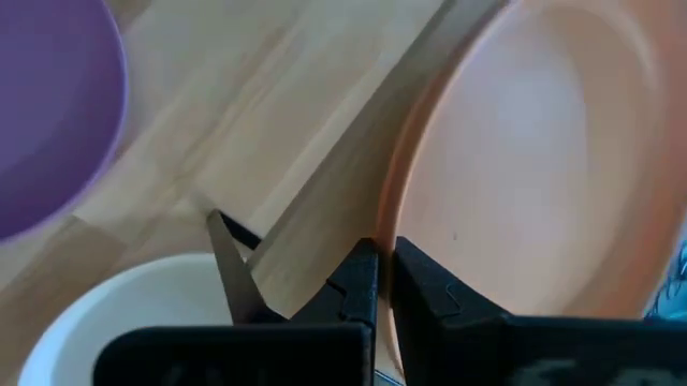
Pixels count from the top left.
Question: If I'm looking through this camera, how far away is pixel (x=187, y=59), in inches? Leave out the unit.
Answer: 9.1

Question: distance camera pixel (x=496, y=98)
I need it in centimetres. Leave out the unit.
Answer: 13.1

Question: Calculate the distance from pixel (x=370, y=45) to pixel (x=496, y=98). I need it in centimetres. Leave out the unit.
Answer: 18.1

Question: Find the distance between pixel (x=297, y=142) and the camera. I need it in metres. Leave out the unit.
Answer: 0.270

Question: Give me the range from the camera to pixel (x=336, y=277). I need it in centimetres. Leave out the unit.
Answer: 7.7

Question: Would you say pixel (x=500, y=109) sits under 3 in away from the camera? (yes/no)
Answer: no

